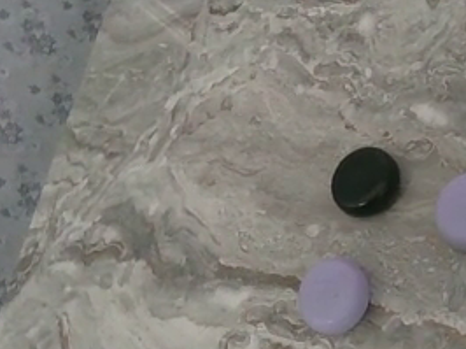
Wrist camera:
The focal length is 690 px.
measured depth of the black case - 17.9 in
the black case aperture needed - 1.9 in
